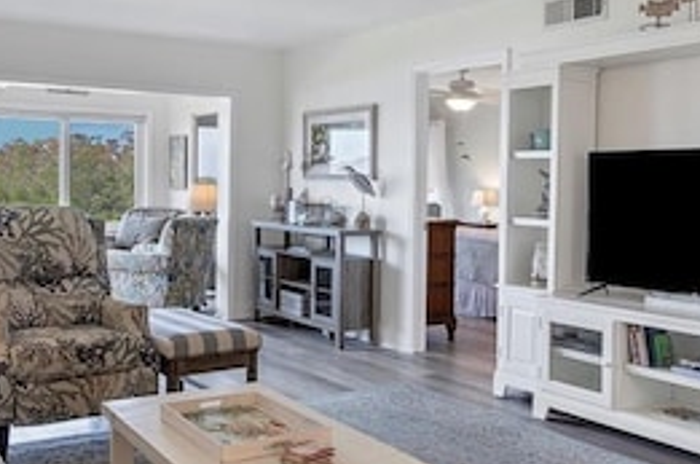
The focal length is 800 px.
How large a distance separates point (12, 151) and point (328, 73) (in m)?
4.38

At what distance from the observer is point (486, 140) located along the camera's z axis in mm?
10095

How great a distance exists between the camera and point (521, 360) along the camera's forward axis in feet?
14.7

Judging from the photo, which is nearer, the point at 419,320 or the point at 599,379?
the point at 599,379

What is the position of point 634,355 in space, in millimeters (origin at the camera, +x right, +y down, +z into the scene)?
(1349, 586, 3983)

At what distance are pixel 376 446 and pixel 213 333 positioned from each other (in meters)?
1.68

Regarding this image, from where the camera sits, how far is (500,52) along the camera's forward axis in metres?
4.95

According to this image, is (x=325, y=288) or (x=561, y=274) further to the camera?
(x=325, y=288)

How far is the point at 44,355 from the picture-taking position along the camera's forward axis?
11.0ft

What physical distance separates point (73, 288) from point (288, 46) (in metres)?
3.42

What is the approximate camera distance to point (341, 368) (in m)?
5.21

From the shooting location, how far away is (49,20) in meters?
5.47

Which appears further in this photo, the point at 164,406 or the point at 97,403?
the point at 97,403

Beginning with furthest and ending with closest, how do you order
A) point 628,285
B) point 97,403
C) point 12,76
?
1. point 12,76
2. point 628,285
3. point 97,403

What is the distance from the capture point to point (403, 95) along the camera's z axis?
5685mm

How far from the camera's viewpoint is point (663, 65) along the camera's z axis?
13.7ft

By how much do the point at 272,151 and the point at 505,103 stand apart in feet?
9.03

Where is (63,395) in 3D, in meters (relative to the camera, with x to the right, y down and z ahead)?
(-1.26, 0.71, 3.39)

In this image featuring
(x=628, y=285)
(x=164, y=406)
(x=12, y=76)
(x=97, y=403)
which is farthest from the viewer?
(x=12, y=76)

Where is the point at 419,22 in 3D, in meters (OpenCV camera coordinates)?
(0.47, -1.47, 5.56)

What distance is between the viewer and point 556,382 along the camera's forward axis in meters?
4.25

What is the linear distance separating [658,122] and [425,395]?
1.92 metres

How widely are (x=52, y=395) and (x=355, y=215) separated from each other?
3220 mm
